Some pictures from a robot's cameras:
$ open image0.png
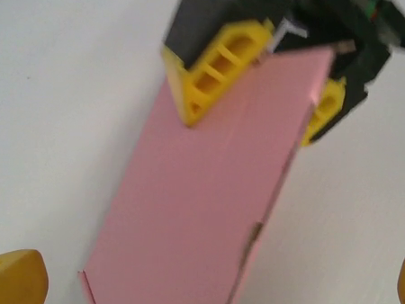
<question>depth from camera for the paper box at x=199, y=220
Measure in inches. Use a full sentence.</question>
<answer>In camera coordinates, the paper box at x=199, y=220 has a depth of 5.6 inches.</answer>
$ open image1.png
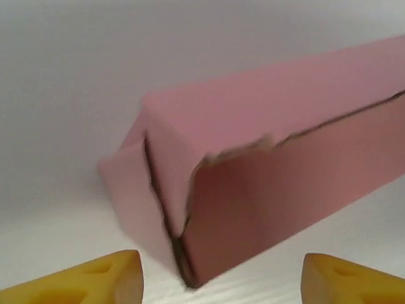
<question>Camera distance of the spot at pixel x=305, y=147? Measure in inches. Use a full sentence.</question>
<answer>The distance from the camera to the spot at pixel x=305, y=147 is 4.1 inches.</answer>
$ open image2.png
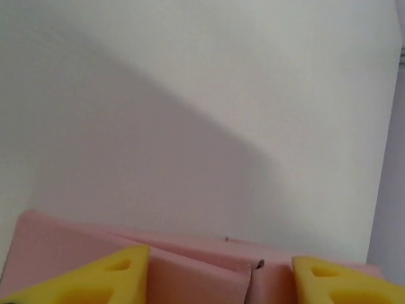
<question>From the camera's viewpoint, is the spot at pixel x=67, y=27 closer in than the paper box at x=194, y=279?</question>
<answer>nope</answer>
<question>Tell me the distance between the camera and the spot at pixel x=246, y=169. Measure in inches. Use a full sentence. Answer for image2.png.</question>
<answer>The camera's distance to the spot at pixel x=246, y=169 comes out to 10.3 inches.</answer>
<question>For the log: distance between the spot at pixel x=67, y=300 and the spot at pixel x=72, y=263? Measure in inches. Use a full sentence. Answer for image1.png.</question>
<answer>The segment joining the spot at pixel x=67, y=300 and the spot at pixel x=72, y=263 has a length of 4.1 inches.</answer>
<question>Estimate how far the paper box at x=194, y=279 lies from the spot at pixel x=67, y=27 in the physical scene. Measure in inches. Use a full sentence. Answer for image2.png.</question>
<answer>Going straight from the spot at pixel x=67, y=27 to the paper box at x=194, y=279 covers 4.3 inches.</answer>
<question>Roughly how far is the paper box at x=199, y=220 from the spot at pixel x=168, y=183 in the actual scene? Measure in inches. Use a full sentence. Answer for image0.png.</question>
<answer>A string stretched from the paper box at x=199, y=220 to the spot at pixel x=168, y=183 would measure 1.4 inches.</answer>
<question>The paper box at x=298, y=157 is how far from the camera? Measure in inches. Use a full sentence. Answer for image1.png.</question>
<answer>The estimated depth of the paper box at x=298, y=157 from the camera is 4.1 inches.</answer>
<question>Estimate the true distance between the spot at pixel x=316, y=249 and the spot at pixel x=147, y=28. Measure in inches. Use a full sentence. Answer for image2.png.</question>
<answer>In the real scene, the spot at pixel x=316, y=249 and the spot at pixel x=147, y=28 are separated by 13.2 inches, point to point.</answer>
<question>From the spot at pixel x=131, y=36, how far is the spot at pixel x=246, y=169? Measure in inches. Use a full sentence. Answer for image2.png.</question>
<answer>A straight line from the spot at pixel x=131, y=36 to the spot at pixel x=246, y=169 would be 5.3 inches long.</answer>
